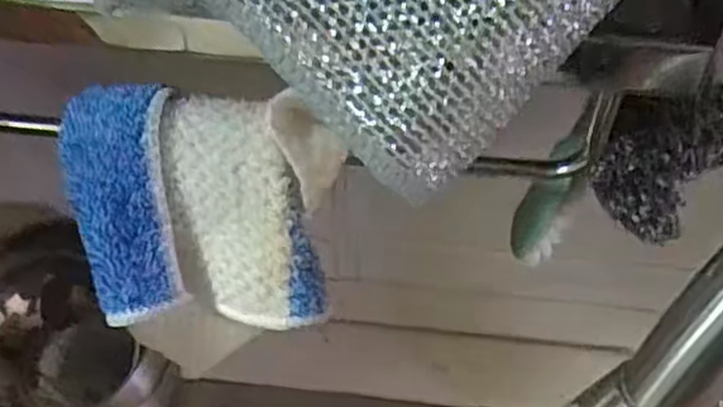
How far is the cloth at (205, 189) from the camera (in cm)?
28.2
